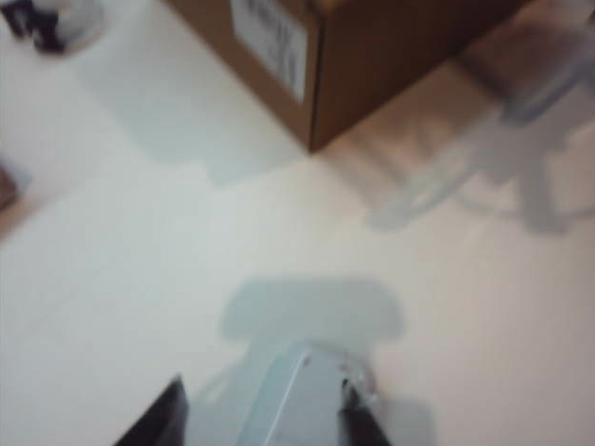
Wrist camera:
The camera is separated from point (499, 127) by 26.3 centimeters.
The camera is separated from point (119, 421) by 18.7 centimeters.
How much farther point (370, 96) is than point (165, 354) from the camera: 5.0 centimeters.
